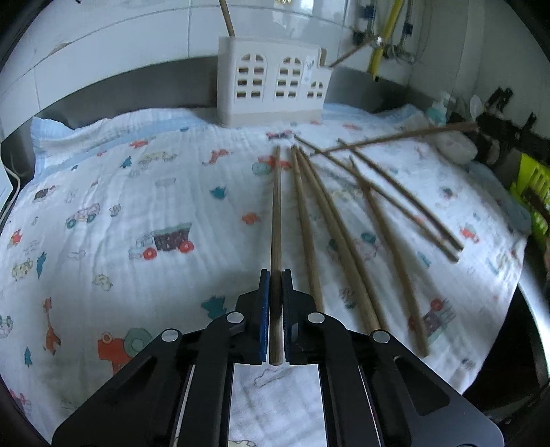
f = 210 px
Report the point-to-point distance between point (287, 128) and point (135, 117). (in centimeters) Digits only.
25.5
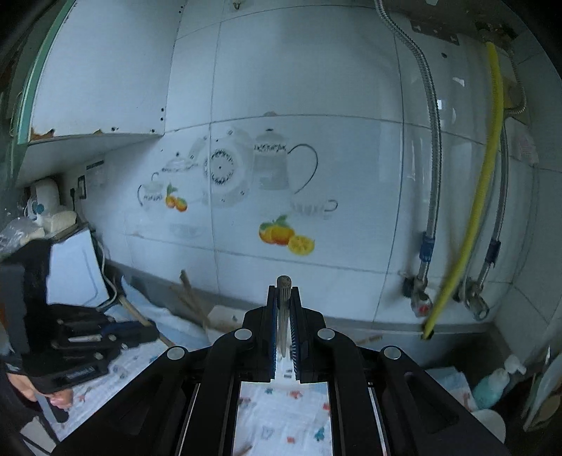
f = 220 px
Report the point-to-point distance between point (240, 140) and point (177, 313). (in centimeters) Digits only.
44.1
